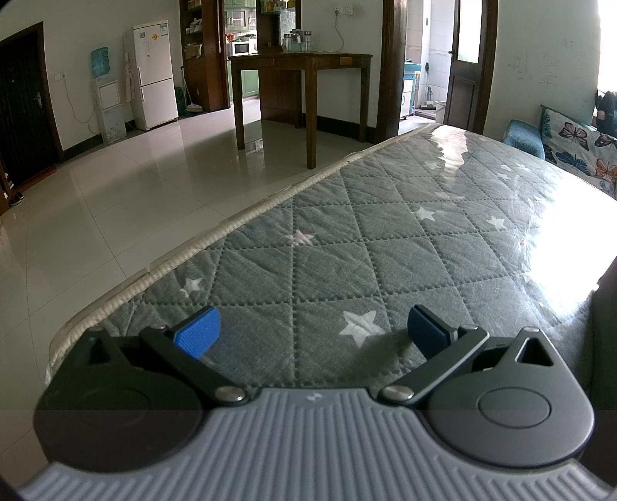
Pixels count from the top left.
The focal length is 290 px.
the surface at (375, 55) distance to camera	186.3 centimetres
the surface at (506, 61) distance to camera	130.6 centimetres
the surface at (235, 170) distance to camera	186.9 centimetres
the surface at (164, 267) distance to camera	19.0 centimetres
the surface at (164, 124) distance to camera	309.4 centimetres
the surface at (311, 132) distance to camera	170.7 centimetres
